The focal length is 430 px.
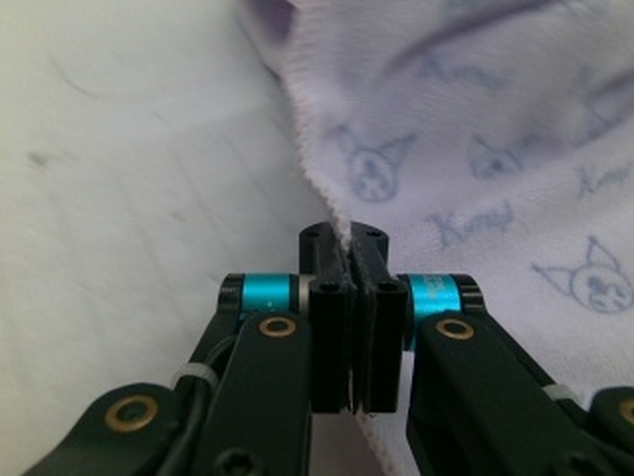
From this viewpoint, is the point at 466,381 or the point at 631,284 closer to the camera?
the point at 466,381

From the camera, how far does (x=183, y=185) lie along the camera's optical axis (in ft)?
0.460

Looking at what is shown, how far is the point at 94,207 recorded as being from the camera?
0.431ft

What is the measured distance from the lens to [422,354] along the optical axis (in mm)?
71

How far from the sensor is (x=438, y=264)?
0.122 meters

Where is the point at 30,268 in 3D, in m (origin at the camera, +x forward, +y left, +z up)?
(0.117, 0.081, -0.009)

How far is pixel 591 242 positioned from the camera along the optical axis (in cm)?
14.4

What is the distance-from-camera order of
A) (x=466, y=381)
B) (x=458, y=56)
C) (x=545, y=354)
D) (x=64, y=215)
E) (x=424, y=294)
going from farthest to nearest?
(x=458, y=56), (x=64, y=215), (x=545, y=354), (x=424, y=294), (x=466, y=381)

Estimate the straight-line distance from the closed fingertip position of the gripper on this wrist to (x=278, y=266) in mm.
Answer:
22

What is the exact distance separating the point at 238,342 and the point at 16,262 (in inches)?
3.52

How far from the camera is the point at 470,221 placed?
138 millimetres

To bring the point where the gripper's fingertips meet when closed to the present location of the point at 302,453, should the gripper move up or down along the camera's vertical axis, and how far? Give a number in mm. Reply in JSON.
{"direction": "down", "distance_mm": 18}

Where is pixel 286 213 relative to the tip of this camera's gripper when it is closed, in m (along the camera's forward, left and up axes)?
(0.026, 0.014, 0.015)

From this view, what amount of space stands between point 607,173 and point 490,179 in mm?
55

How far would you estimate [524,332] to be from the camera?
112mm

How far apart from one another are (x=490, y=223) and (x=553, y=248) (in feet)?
0.069

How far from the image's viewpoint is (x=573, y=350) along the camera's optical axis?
11.0 cm

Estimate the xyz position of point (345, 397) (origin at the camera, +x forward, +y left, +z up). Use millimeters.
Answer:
(84, -5, -31)

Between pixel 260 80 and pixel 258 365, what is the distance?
14.1 cm

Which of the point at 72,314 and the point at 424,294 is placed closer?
the point at 424,294

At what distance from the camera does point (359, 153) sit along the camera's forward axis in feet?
0.456

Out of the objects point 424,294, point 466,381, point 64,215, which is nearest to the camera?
point 466,381

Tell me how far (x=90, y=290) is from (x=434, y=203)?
0.106 meters

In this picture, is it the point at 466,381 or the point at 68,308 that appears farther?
the point at 68,308

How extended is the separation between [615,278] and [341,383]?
4.02 inches

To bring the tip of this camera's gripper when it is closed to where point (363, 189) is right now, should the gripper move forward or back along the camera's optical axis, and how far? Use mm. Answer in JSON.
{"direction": "forward", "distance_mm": 18}

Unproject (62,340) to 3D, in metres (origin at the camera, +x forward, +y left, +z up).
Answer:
(0.108, 0.066, -0.026)
